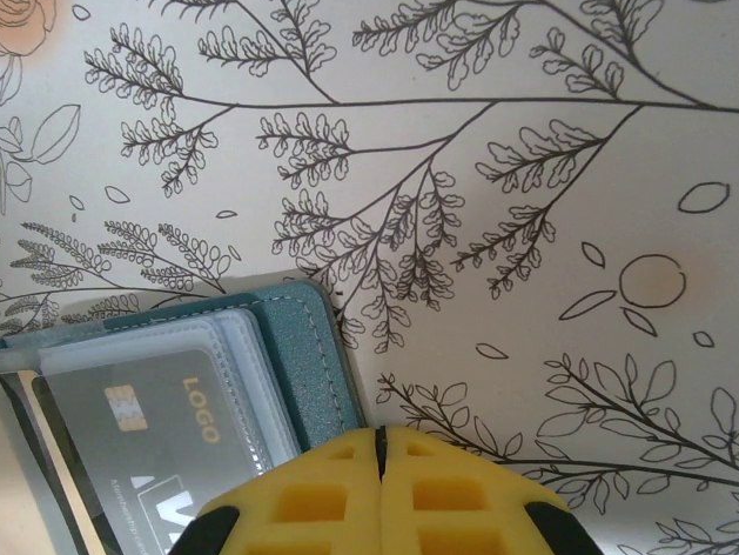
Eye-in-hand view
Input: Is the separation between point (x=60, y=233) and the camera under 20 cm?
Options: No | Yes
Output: Yes
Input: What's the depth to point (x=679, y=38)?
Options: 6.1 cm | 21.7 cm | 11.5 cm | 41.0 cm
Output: 6.1 cm
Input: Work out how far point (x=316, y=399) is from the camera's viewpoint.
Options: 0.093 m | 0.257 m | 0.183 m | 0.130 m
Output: 0.093 m
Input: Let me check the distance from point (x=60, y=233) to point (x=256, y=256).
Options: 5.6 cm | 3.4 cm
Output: 5.6 cm
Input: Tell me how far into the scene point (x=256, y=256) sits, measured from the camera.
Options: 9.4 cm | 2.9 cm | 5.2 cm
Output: 9.4 cm
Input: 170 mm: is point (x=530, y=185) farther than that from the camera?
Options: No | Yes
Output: No
